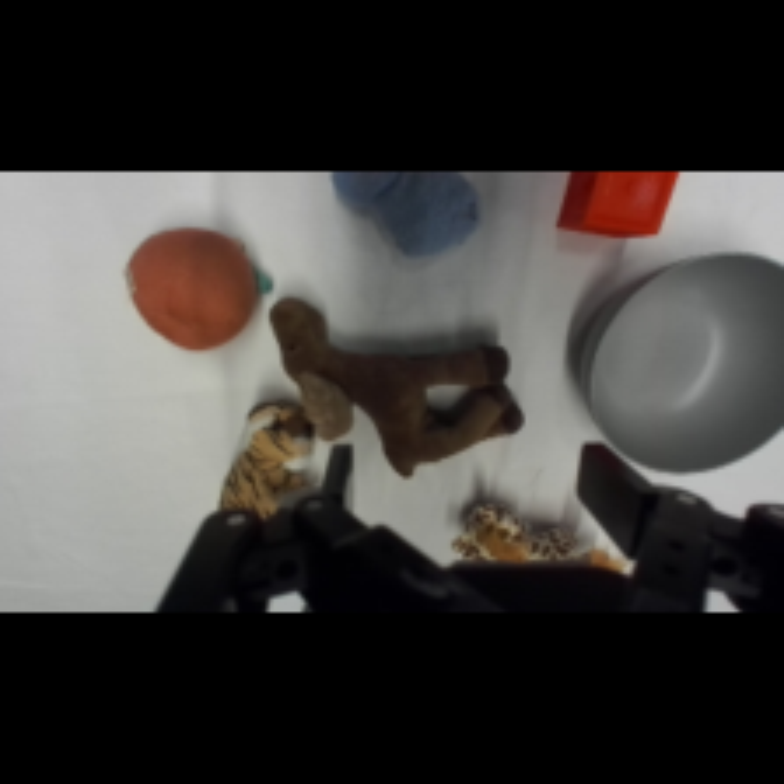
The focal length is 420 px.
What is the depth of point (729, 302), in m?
0.356
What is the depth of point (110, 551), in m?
0.449
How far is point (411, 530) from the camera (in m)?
0.446
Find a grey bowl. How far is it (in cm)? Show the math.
Position in the image: (680, 372)
Edges: (680, 264), (680, 470)
Size in the image = 470 - 264 = 206 px
True size ≈ 17.6 cm
Distance = focal length * true size / size in the image = 420 * 17.6 / 206 = 35.9 cm
